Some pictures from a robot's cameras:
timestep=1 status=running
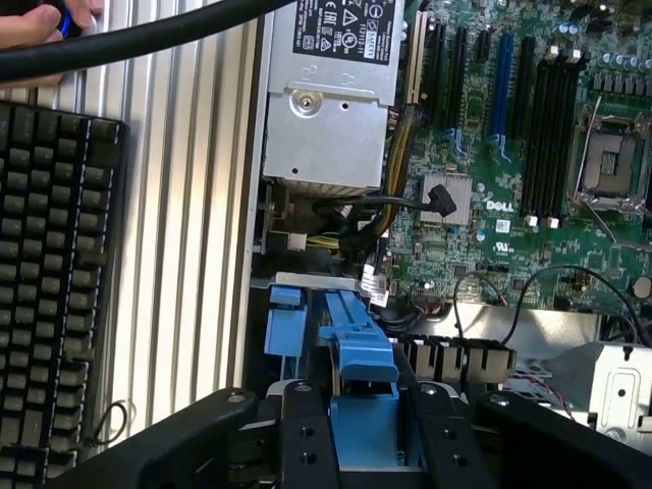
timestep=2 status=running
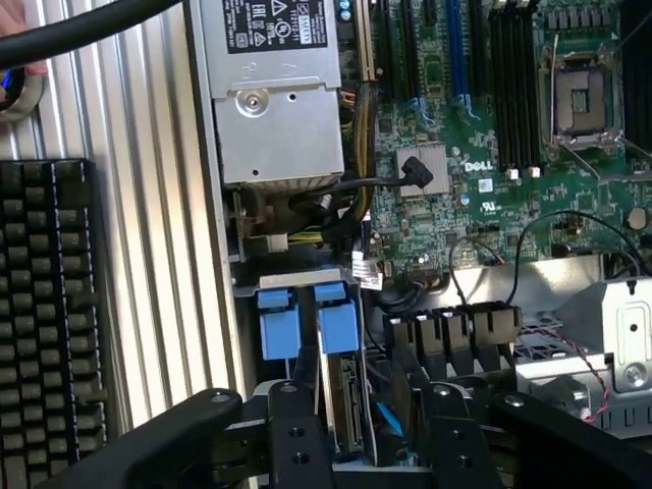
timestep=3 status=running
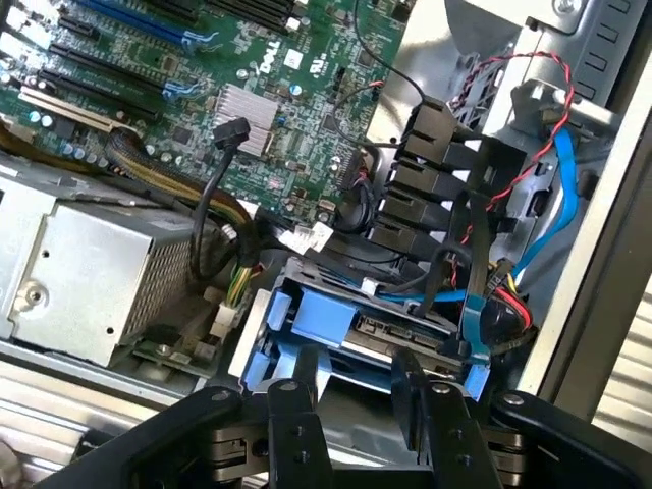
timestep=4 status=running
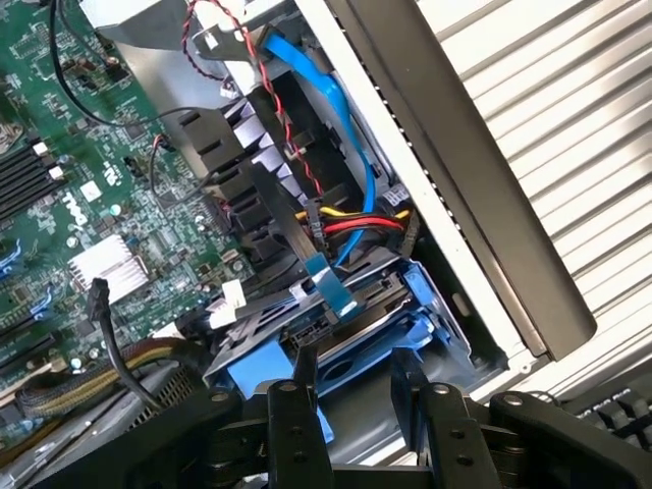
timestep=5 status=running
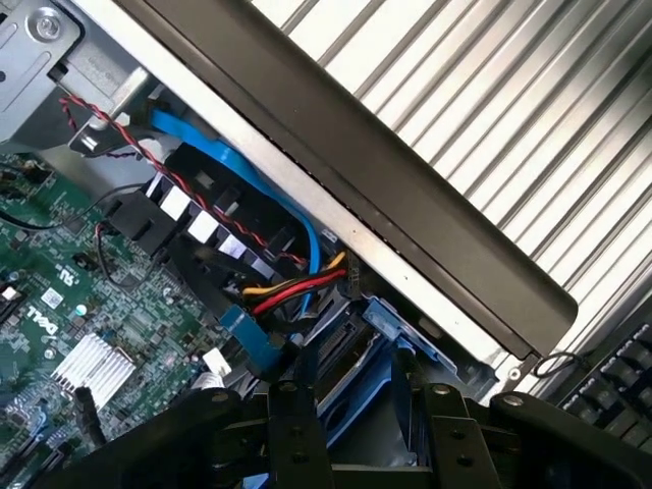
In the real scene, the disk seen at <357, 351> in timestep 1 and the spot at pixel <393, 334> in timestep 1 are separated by 8.4 inches, point to point.
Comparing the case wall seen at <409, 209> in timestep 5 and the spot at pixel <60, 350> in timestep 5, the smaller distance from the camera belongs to the case wall seen at <409, 209> in timestep 5.
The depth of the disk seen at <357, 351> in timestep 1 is 4.7 inches.
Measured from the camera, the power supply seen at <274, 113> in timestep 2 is 8.0 inches away.
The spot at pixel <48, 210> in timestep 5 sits 11.9 inches from the camera.
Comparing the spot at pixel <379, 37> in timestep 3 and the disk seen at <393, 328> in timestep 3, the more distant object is the spot at pixel <379, 37> in timestep 3.
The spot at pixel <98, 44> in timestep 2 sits 13.9 inches from the camera.
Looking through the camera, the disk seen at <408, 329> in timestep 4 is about 8.5 inches away.
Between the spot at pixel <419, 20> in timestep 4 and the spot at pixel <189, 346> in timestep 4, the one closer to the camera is the spot at pixel <419, 20> in timestep 4.
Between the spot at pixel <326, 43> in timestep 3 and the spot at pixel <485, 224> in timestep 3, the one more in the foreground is the spot at pixel <485, 224> in timestep 3.
